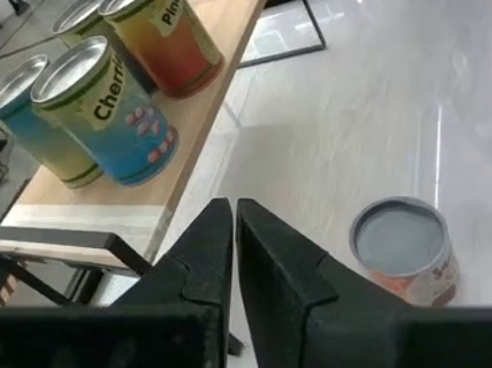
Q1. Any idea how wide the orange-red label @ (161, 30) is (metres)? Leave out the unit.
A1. 0.059

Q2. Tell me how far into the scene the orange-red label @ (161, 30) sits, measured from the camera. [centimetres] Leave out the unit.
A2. 34.5

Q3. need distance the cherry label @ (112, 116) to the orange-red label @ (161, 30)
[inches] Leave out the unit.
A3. 3.5

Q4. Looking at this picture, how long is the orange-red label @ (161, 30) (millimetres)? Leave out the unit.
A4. 84

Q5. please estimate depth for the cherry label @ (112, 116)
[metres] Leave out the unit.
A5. 0.299

